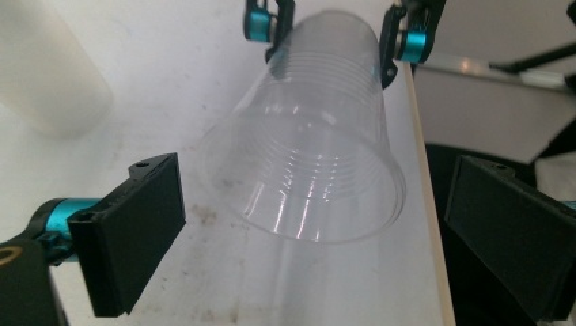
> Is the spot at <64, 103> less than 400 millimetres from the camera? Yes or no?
yes
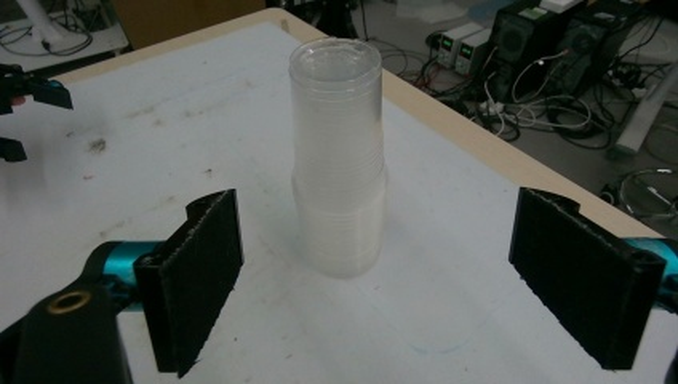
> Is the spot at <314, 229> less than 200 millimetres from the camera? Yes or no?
no
